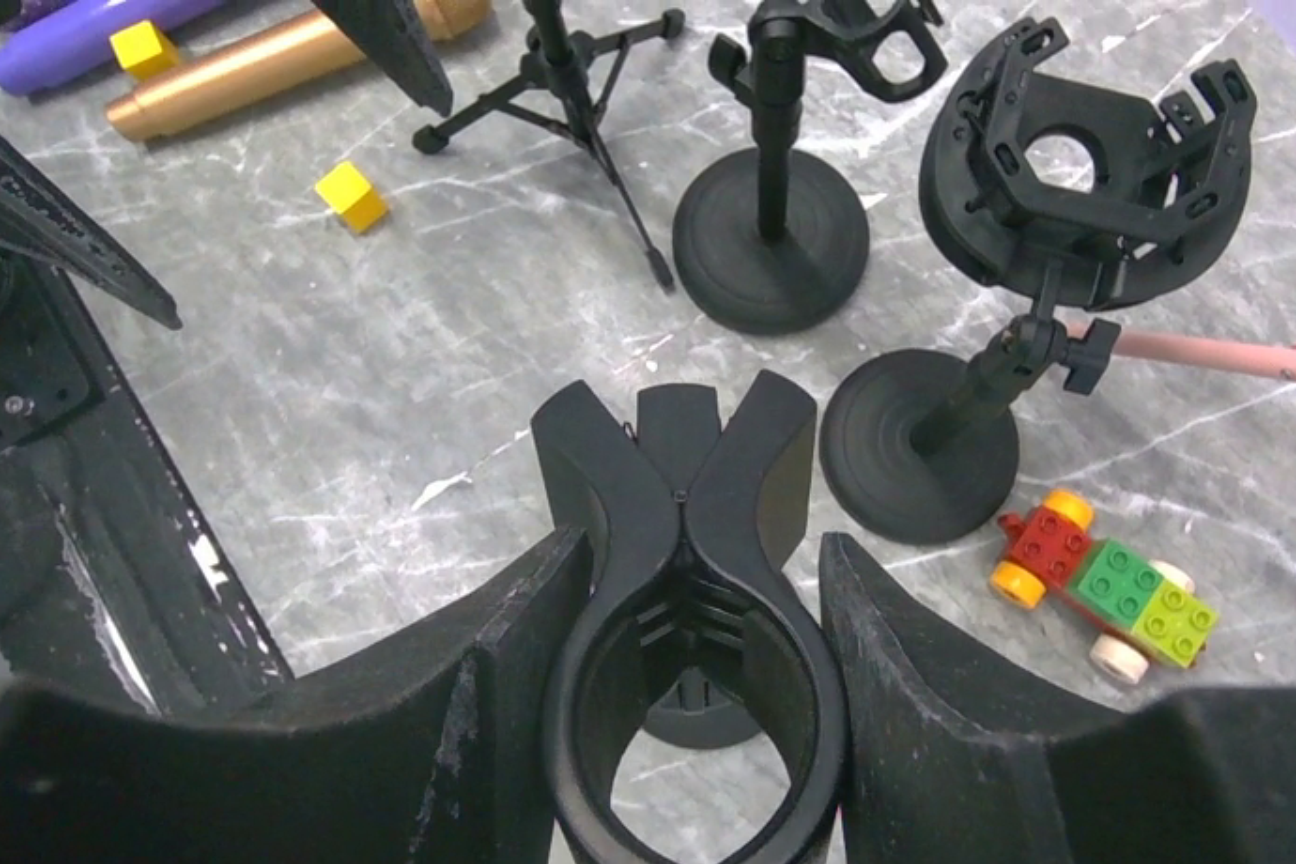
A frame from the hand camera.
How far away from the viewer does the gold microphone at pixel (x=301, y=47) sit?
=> 48.0cm
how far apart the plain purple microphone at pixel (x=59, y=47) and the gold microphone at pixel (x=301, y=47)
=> 15.0cm
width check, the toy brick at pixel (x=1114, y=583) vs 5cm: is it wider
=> No
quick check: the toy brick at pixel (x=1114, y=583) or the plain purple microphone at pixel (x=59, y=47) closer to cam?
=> The toy brick
